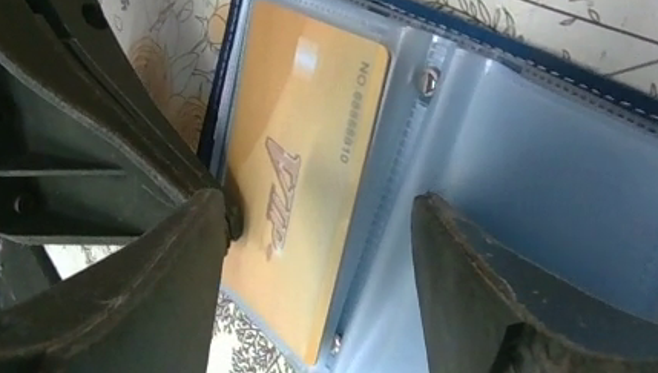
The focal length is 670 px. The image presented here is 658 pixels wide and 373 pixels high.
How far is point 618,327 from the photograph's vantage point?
0.244 ft

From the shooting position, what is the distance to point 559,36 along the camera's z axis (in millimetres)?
132

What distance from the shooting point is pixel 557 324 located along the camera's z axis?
76 millimetres

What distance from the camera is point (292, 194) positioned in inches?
6.91

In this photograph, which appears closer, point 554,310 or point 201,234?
point 554,310

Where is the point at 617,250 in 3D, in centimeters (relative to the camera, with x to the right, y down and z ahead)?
(5.1, 1.1, 11.8)

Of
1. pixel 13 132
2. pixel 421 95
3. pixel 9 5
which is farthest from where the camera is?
pixel 13 132

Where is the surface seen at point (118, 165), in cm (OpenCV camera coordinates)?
(-6.0, -0.6, 18.9)

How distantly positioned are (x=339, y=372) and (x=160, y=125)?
85mm

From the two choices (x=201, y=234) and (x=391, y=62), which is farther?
(x=391, y=62)

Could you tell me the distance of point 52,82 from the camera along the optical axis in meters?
0.180

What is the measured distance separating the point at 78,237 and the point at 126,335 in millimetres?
135

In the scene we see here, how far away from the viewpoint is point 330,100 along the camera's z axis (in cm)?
16.2

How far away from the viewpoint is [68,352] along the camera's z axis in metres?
0.062

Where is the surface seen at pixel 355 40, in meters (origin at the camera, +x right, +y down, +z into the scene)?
(0.006, -0.035, 0.155)

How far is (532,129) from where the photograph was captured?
0.128 m

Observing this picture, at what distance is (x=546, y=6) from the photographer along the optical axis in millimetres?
134

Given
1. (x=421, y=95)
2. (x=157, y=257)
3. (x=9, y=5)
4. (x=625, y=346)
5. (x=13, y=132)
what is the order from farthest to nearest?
(x=13, y=132) → (x=9, y=5) → (x=421, y=95) → (x=157, y=257) → (x=625, y=346)

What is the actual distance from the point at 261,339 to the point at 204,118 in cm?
7.2

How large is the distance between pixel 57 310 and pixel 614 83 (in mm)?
103

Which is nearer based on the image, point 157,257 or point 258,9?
point 157,257

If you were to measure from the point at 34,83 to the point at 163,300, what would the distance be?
11.1 cm
